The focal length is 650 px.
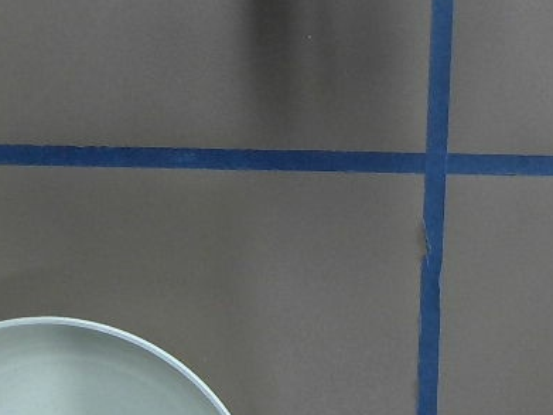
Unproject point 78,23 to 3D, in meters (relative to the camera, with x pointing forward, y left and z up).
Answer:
(0.313, 0.094, 0.088)

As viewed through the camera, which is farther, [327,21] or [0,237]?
[0,237]

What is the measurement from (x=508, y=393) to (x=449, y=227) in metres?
0.087

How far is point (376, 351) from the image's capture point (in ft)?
1.058

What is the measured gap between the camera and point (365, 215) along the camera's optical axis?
31.5 cm

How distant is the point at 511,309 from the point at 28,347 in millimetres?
234

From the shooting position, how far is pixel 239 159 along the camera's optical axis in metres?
0.315

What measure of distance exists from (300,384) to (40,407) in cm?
12.9

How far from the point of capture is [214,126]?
0.314 m

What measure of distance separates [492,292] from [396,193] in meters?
0.067

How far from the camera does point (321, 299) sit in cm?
32.1

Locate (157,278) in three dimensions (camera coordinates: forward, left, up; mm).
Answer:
(326, 58, -35)

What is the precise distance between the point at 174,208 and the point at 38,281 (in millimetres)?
77

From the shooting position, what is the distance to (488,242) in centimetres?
31.3

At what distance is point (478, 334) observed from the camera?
31.8cm

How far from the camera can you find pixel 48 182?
1.059ft

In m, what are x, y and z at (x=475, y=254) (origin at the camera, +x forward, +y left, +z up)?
(0.314, -0.096, -0.023)

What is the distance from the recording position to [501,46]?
0.302 metres

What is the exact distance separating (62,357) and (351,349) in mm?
141
